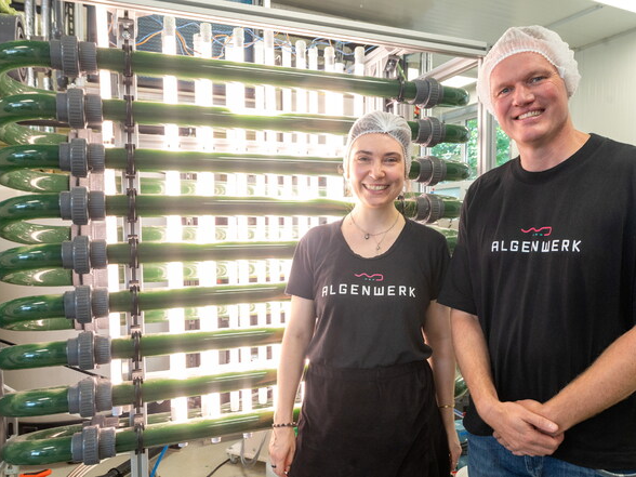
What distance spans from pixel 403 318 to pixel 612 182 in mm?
616

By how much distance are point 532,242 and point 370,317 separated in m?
0.47

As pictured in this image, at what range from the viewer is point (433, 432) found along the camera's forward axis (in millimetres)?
1346

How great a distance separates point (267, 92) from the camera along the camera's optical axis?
181 centimetres

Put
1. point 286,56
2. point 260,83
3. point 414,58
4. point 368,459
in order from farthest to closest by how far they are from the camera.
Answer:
point 414,58, point 286,56, point 260,83, point 368,459

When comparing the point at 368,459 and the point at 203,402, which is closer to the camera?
the point at 368,459

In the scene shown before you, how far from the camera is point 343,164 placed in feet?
5.10

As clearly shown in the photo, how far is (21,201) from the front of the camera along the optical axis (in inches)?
57.4

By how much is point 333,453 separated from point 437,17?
14.2 feet

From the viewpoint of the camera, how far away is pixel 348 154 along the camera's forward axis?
59.1 inches

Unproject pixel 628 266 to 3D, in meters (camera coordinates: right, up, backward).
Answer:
(0.68, -0.06, -1.01)

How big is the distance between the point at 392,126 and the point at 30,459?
1.44 metres

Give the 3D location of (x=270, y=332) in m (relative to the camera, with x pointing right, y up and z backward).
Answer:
(-0.15, -0.31, -1.62)

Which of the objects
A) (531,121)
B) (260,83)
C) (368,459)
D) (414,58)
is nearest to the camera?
(531,121)

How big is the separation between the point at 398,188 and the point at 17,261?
1.12m

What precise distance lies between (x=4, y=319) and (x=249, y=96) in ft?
6.59

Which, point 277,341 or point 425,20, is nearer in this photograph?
point 277,341

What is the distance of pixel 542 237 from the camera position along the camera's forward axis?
3.60 feet

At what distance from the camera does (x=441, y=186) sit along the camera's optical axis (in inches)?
247

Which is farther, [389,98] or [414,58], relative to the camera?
[414,58]

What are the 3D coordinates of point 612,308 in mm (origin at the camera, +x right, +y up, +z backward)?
(651, -155, -1021)

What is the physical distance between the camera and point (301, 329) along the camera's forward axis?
4.80ft

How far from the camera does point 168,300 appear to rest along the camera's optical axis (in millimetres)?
1539
